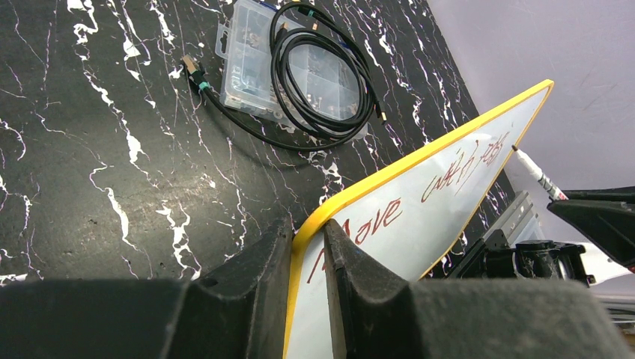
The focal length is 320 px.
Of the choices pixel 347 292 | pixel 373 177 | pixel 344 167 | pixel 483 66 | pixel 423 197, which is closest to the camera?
pixel 347 292

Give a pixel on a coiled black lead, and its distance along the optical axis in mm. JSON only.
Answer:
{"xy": [329, 133], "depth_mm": 404}

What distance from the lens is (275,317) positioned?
0.086 m

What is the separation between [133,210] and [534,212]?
0.860 metres

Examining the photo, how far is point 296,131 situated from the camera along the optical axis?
428mm

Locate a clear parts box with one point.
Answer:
[243, 45]

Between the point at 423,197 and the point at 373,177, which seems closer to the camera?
the point at 373,177

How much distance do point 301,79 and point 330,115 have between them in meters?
0.058

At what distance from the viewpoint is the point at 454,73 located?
2.407ft

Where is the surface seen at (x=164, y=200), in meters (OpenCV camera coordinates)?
(-0.146, 0.018, 0.319)

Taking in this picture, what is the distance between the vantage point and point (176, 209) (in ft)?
1.059

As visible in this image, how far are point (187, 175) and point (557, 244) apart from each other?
54.5 centimetres

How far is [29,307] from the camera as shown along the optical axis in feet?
0.103

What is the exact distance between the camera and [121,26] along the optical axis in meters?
0.338

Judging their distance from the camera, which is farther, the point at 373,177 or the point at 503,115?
the point at 503,115

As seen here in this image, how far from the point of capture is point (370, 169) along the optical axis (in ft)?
1.633

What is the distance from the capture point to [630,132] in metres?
0.604

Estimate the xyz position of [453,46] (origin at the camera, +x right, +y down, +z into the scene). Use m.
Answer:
(0.342, -0.329, 0.775)

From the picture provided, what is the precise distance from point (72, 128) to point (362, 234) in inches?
10.93
